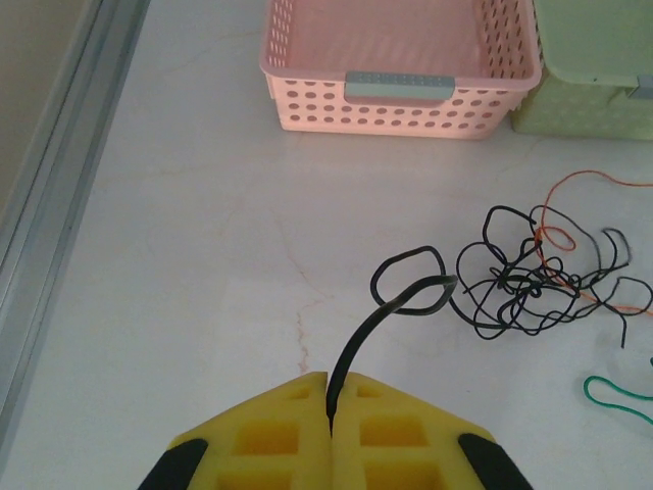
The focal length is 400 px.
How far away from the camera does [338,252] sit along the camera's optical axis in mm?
329

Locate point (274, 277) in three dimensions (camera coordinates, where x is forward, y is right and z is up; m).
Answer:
(0.322, -0.042, -0.026)

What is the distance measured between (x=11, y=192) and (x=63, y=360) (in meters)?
0.18

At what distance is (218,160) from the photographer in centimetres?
36.1

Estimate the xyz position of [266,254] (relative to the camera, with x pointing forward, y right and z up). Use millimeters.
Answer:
(329, -49, -8)

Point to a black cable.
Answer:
(406, 298)

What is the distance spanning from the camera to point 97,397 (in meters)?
0.29

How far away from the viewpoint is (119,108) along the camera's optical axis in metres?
0.38

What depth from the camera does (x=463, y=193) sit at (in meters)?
0.35

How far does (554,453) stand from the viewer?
0.903ft

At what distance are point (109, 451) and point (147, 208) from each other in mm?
188

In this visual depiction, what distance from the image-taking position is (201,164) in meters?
0.36

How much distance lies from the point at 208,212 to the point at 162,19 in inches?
9.45

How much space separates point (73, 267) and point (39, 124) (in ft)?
0.59

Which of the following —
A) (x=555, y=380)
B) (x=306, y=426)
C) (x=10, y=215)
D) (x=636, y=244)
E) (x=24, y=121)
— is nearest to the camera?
(x=306, y=426)

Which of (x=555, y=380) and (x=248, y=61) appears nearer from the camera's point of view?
(x=555, y=380)

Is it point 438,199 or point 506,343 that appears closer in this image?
point 506,343

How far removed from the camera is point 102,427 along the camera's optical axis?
0.28 metres
